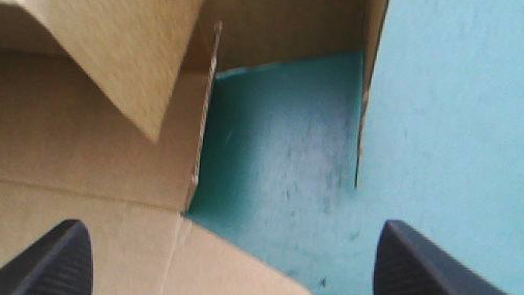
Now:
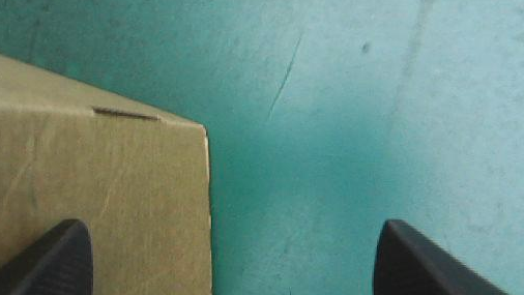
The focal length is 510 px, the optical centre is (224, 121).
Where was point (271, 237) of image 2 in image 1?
[278, 144]
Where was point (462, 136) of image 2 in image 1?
[398, 55]
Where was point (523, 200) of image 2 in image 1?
[447, 87]
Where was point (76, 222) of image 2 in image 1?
on the gripper
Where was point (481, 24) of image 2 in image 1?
out of view
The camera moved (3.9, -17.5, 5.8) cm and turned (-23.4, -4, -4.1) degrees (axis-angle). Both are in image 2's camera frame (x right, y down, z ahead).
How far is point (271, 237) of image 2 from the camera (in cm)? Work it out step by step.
Same point in image 1: (278, 144)
Lens distortion: small
Without the rotation = (278, 144) rotated by (23.4, 4, 4.1) degrees = (326, -68)
Shift in y = -68 - 237 = -305 px
Pixels from centre = -68 - 121 = -189 px
Depth = (focal length · move down - pixels from centre · move ahead) / shift = (510 · (-17.5) - (-189) · 5.8) / (-305) = (-8925 - (-1096.2)) / (-305) = -7828.8 / (-305) = 25.7 cm
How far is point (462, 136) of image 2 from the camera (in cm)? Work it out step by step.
Same point in image 1: (398, 55)
Lens distortion: small
Without the rotation = (398, 55) rotated by (23.4, 4, 4.1) degrees = (483, -171)
Shift in y = -171 - 136 = -307 px
Pixels from centre = -171 - 121 = -292 px
Depth = (focal length · move down - pixels from centre · move ahead) / shift = (510 · (-17.5) - (-292) · 5.8) / (-307) = (-8925 - (-1693.6)) / (-307) = -7231.4 / (-307) = 23.6 cm
